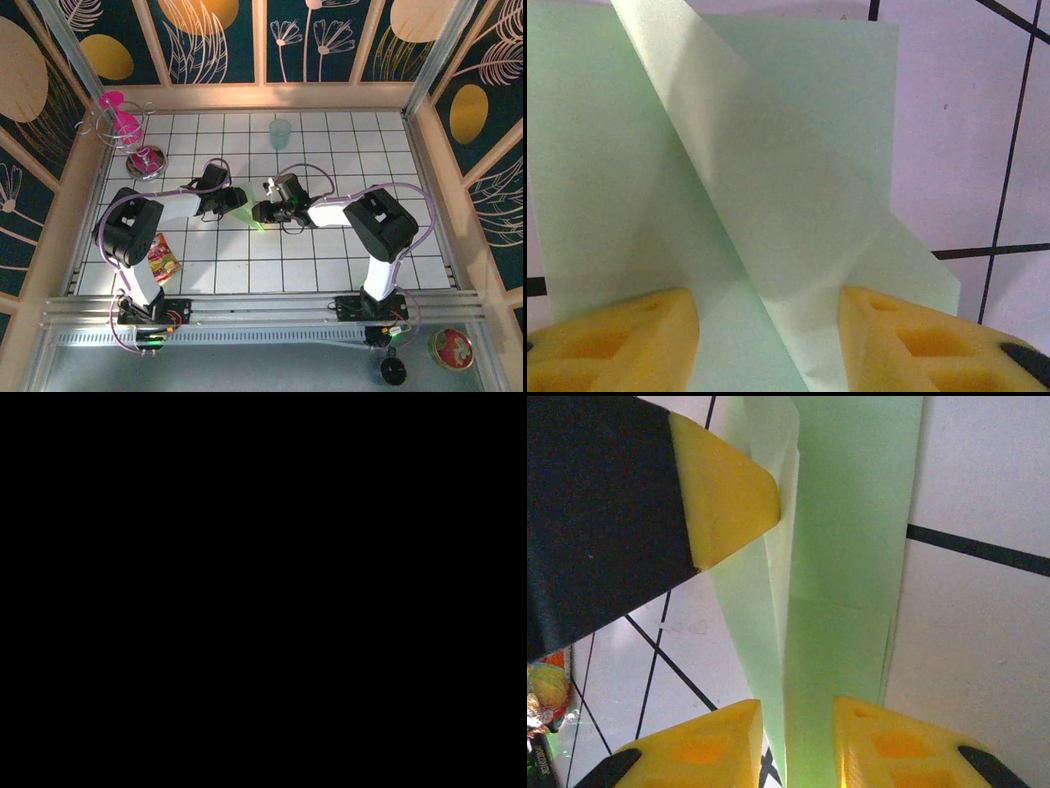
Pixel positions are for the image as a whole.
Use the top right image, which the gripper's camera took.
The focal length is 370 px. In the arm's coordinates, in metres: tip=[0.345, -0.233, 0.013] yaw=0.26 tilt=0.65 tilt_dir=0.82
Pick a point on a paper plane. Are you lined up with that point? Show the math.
Paper plane: at (738, 155)
Going straight down, the gripper lands at: (745, 291)
Gap right in the image ≈ -0.003 m
Gap up in the image ≈ 0.037 m
Image right, in the arm's axes = (cos(yaw), sin(yaw)) = (cos(0.26), sin(0.26)) = (0.966, 0.257)
Image up, in the arm's axes = (-sin(yaw), cos(yaw)) = (-0.257, 0.966)
Move = gap right × image right + gap up × image up = -0.003 × (0.966, 0.257) + 0.037 × (-0.257, 0.966) = (-0.012, 0.035) m
Goal = tip + move = (0.345, -0.233) + (-0.012, 0.035) = (0.333, -0.198) m
Distance to move = √((-0.012)² + 0.035²) = 0.037 m
Lined up (within 0.02 m)? 0.037 ≥ 0.02, so no
